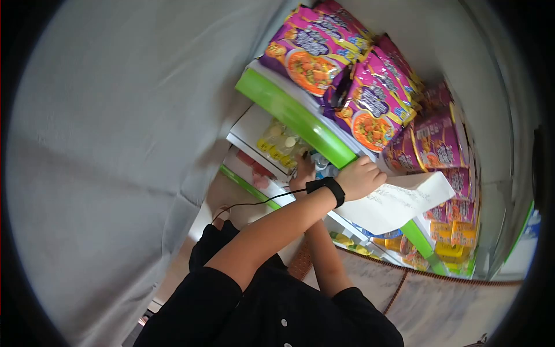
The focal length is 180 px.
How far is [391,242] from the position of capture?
0.710m

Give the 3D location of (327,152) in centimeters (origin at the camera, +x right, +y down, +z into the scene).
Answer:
(10.5, -3.6, 35.7)

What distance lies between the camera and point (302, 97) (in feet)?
1.040

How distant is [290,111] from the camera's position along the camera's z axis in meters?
0.331

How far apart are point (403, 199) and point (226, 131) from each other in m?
0.654

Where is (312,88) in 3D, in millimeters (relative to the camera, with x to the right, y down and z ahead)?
(65, -148, 294)

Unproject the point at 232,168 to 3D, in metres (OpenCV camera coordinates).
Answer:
(-0.301, -0.010, 1.194)

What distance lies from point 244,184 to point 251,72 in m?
0.992

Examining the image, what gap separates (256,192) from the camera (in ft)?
4.063

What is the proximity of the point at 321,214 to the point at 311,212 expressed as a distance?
2.5cm

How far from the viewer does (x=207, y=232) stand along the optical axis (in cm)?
72.3

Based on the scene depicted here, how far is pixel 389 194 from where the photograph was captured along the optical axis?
365 mm

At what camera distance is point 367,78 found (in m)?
0.260

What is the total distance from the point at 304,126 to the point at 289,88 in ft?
0.264

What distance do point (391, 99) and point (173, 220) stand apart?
0.717 meters

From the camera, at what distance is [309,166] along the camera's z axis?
0.541m

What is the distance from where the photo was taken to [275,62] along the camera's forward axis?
27.6 cm
